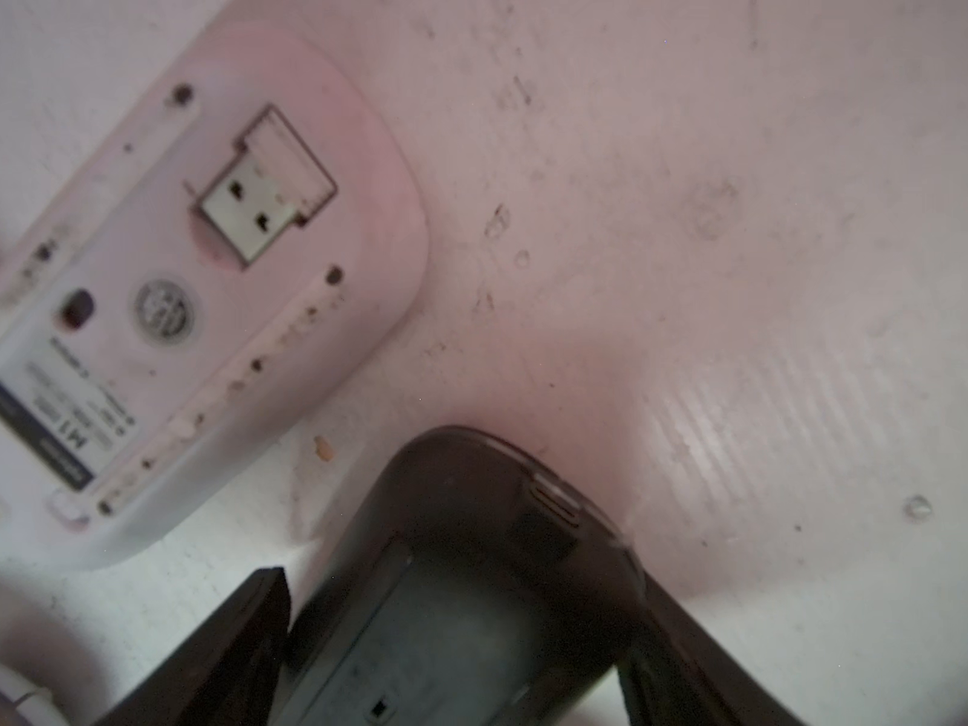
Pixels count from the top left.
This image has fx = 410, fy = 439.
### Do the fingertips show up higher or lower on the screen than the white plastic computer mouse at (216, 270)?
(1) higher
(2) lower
(2) lower

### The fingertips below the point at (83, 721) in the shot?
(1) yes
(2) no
(2) no

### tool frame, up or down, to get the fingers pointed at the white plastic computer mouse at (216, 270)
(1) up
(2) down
(1) up

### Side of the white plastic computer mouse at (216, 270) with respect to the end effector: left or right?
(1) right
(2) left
(2) left

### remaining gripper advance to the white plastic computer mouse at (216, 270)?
6 mm

